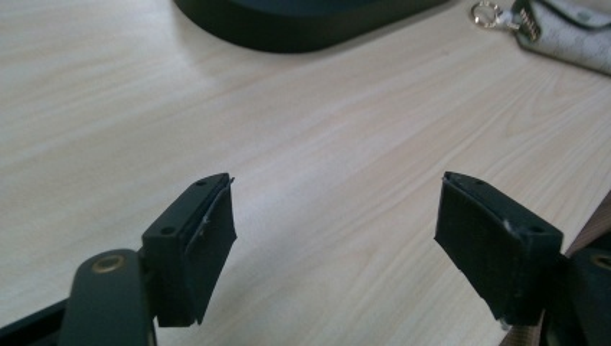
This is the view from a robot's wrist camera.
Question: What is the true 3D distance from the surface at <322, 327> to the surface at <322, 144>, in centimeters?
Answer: 10 centimeters

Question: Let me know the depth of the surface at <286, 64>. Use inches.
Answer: 8 inches

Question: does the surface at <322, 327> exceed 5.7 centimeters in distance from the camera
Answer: yes

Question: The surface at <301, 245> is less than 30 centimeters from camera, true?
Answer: yes

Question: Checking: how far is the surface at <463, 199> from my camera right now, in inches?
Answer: 3 inches

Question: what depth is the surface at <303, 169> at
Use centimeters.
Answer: 17 centimeters

